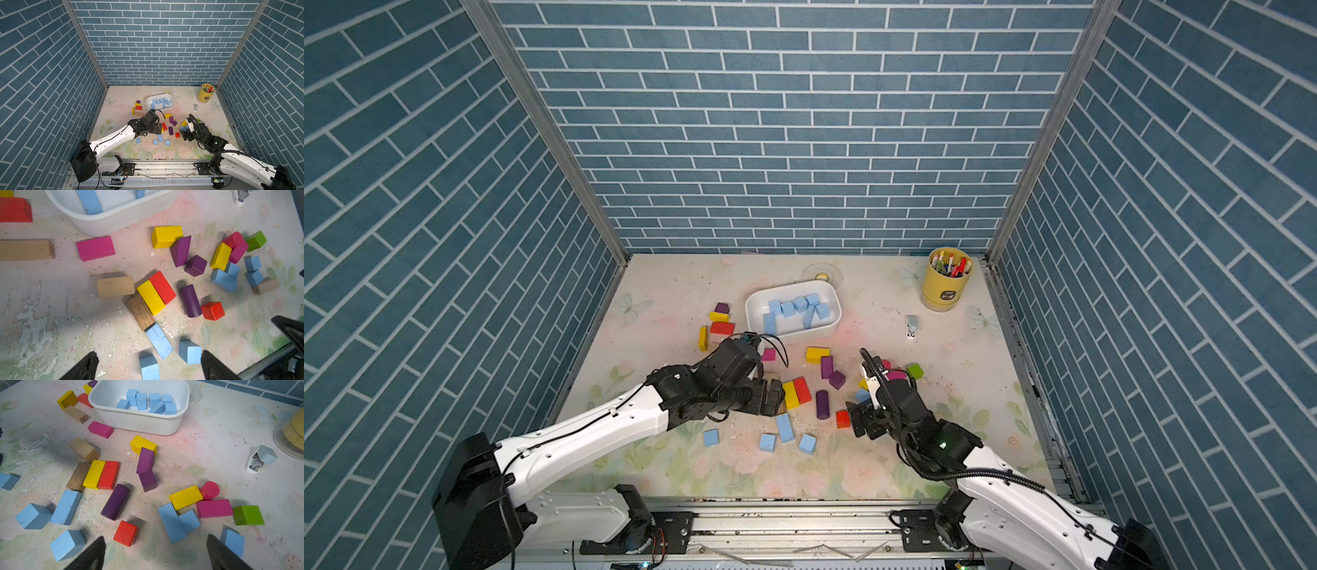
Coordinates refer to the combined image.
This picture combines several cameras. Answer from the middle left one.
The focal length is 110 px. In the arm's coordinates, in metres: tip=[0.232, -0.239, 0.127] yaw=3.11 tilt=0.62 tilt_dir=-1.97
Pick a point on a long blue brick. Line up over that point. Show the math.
Long blue brick: at (159, 341)
Going straight down, the gripper lands at: (134, 326)
Gap right in the image ≈ 0.046 m
Gap up in the image ≈ -0.025 m
Image right, in the arm's axes = (cos(yaw), sin(yaw)) = (cos(3.11), sin(3.11)) = (-1.000, 0.032)
Image up, in the arm's axes = (-sin(yaw), cos(yaw)) = (-0.032, -1.000)
Move = gap right * image right + gap up * image up = 0.046 * (-1.000, 0.032) + (-0.025) * (-0.032, -1.000) = (-0.045, 0.026) m
Target = tip + move = (0.232, -0.239) + (-0.045, 0.026) = (0.187, -0.213) m
Distance to move = sqrt((-0.045)^2 + 0.026^2) = 0.052 m
Lined up before moving (within 0.02 m)? 0.052 >= 0.02, so no
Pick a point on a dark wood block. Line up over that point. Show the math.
Dark wood block: at (140, 312)
Going straight down, the gripper lands at: (134, 326)
Gap right in the image ≈ 0.010 m
Gap up in the image ≈ 0.025 m
Image right, in the arm's axes = (cos(yaw), sin(yaw)) = (cos(3.11), sin(3.11)) = (-1.000, 0.032)
Image up, in the arm's axes = (-sin(yaw), cos(yaw)) = (-0.032, -1.000)
Move = gap right * image right + gap up * image up = 0.010 * (-1.000, 0.032) + 0.025 * (-0.032, -1.000) = (-0.011, -0.025) m
Target = tip + move = (0.232, -0.239) + (-0.011, -0.025) = (0.221, -0.264) m
Distance to move = sqrt((-0.011)^2 + (-0.025)^2) = 0.027 m
Lined up before moving (within 0.02 m)? 0.027 >= 0.02, so no
